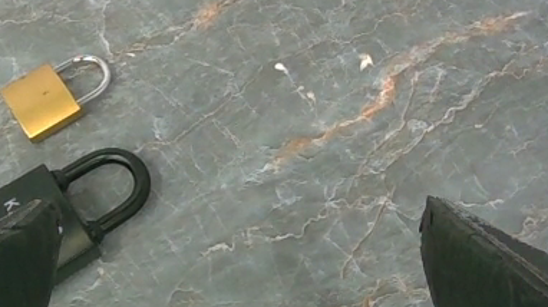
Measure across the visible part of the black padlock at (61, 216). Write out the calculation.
True size ≈ 5.4 cm
Edge pixels: (38, 166), (84, 265)
Size in pixels = √((84 - 38)² + (265 - 166)²) = 109 px
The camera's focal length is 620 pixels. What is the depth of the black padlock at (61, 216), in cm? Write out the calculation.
Depth = focal length · true size / size in pixels = 620 · 5.4 / 109 = 30.7 cm
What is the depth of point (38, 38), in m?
0.362
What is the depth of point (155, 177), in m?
0.321
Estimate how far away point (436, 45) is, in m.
0.351
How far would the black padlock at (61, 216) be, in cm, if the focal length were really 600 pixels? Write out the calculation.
Depth = focal length · true size / size in pixels = 600 · 5.4 / 109 = 29.7 cm
